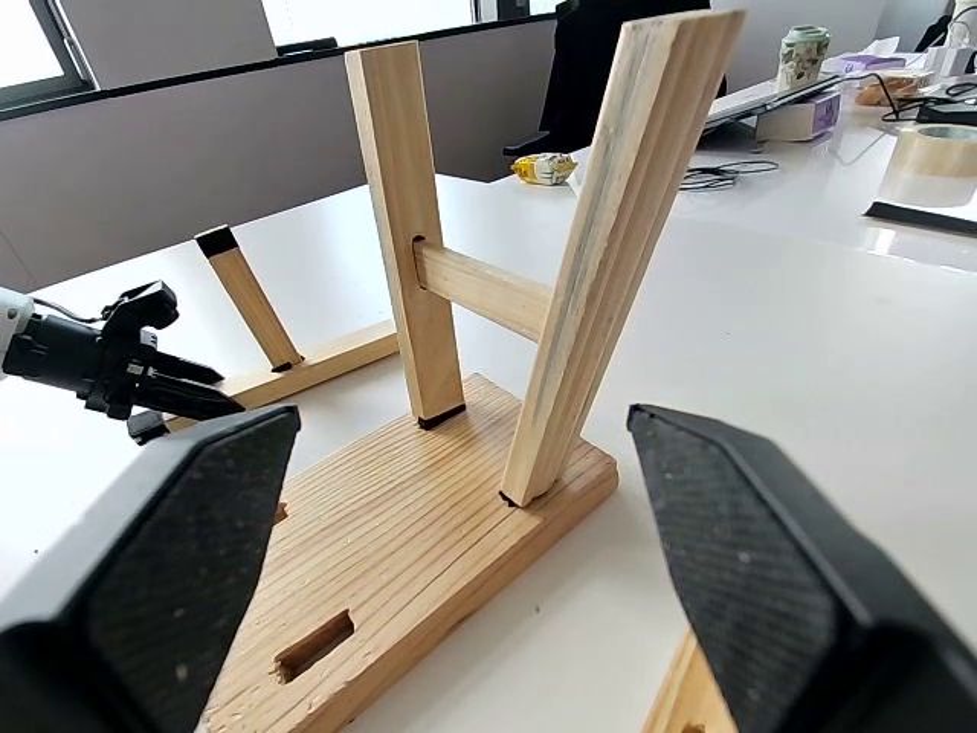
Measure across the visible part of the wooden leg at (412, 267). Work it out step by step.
Real size ~ 20.0 cm
Edge pixels: (381, 48), (435, 423)
Size in pixels = sqrt((435 - 381)**2 + (423 - 48)**2) = 379 px
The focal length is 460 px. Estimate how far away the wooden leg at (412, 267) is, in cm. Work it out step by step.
Distance = focal length * real size / size in pixels = 460 * 20.0 / 379 = 24.3 cm
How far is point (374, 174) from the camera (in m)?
0.238
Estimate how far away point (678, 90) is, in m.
0.125
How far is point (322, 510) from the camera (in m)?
0.261
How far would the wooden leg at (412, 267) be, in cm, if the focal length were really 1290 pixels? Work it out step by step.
Distance = focal length * real size / size in pixels = 1290 * 20.0 / 379 = 68.1 cm
